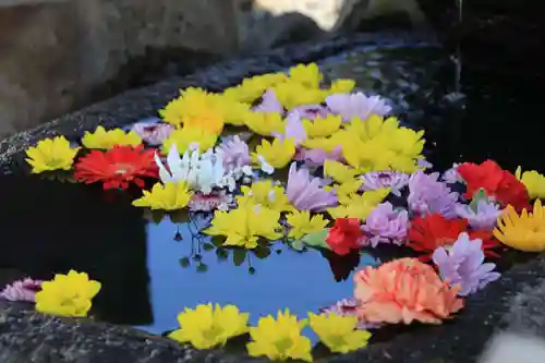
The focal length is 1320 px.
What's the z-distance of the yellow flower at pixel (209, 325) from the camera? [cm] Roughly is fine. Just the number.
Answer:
89
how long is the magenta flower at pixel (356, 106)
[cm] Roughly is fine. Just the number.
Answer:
7
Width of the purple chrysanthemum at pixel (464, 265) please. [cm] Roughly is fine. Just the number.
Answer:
4
